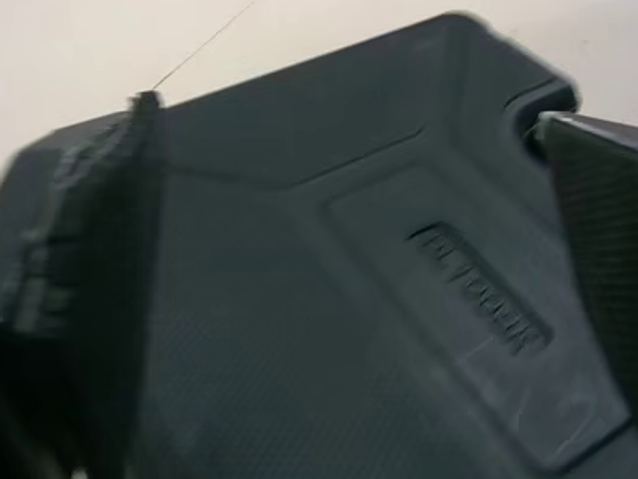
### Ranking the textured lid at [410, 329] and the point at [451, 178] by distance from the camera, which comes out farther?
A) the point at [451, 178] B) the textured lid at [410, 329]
A) the point at [451, 178]

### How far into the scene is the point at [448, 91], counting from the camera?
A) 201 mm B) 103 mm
A) 201 mm

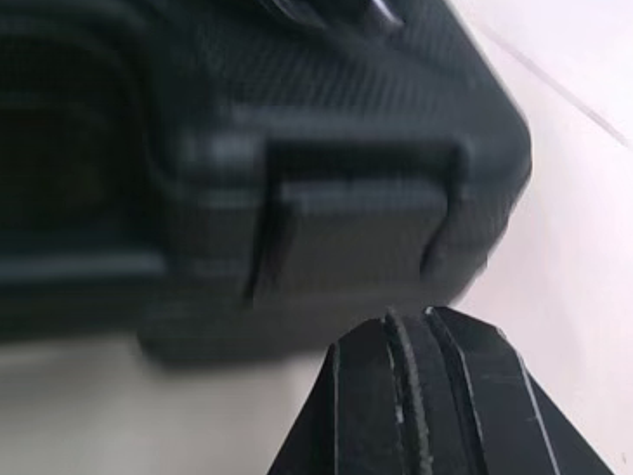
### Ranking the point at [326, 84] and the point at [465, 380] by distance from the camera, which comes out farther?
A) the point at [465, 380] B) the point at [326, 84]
B) the point at [326, 84]

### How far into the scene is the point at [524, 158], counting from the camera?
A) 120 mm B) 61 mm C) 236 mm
A) 120 mm

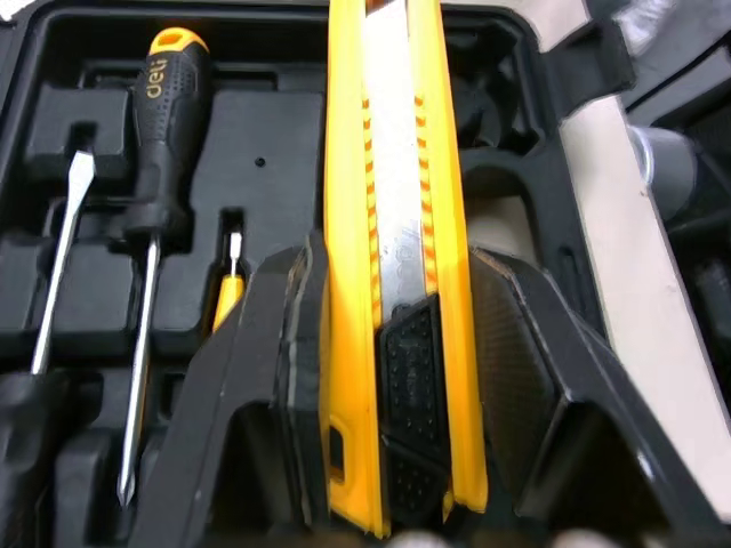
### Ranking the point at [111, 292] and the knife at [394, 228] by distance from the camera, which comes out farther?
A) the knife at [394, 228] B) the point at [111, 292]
B) the point at [111, 292]

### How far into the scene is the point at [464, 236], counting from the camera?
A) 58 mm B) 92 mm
B) 92 mm

